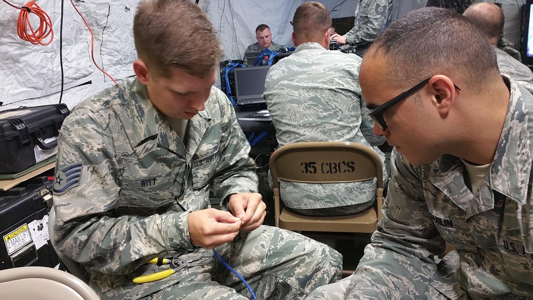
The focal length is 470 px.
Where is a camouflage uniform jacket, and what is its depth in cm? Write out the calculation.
Position in the image: (139, 182)
Endpoints: (72, 259), (221, 92)
Size in pixels = sqrt((221 - 72)^2 + (259 - 92)^2) = 224 px
True size: about 49.4 cm
Distance from the camera = focal length * true size / size in pixels = 470 * 49.4 / 224 = 103.7 cm
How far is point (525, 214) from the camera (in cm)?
81.9
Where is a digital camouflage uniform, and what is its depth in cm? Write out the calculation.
Position in the image: (321, 116)
Endpoints: (307, 43), (339, 214)
Size in pixels = sqrt((339 - 307)^2 + (214 - 43)^2) = 174 px
True size: about 59.1 cm
Distance from the camera = focal length * true size / size in pixels = 470 * 59.1 / 174 = 159.6 cm
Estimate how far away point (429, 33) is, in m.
0.834
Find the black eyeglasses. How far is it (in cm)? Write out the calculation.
Position in the image: (394, 101)
Endpoints: (372, 119), (454, 85)
Size in pixels = sqrt((454 - 372)^2 + (119 - 85)^2) = 89 px
True size: about 16.1 cm
Distance from the camera = focal length * true size / size in pixels = 470 * 16.1 / 89 = 85.0 cm
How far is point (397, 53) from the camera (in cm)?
83.5
